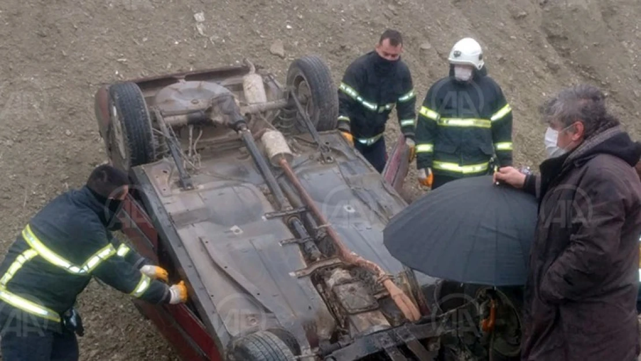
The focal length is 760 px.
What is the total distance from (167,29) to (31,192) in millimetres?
2748

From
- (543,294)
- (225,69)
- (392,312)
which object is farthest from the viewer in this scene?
(225,69)

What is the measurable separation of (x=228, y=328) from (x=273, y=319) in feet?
0.80

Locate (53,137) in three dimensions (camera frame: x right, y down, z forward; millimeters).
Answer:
(-2425, -389, 6902)

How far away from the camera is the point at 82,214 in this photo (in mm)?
4020

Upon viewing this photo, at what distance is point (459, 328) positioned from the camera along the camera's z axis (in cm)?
376

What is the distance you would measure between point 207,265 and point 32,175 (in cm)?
280

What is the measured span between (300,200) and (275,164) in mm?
430

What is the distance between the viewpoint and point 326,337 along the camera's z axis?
410cm

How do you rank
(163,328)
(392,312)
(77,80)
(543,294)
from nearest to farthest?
(543,294), (392,312), (163,328), (77,80)

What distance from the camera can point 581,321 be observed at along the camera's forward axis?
3045mm

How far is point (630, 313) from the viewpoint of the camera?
3088 millimetres

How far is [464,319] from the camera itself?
376 centimetres

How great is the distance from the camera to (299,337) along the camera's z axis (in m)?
4.00

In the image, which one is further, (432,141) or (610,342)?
(432,141)

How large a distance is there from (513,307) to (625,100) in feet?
22.7

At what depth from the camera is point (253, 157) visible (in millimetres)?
5301

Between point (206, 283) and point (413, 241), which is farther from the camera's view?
point (206, 283)

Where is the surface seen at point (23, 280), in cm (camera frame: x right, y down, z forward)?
(-157, 53, 403)

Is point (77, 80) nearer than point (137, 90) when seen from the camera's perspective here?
No

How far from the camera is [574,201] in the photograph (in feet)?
9.75

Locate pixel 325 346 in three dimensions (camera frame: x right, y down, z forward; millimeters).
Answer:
(25, 835, 3820)

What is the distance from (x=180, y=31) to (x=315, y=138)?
3380 millimetres
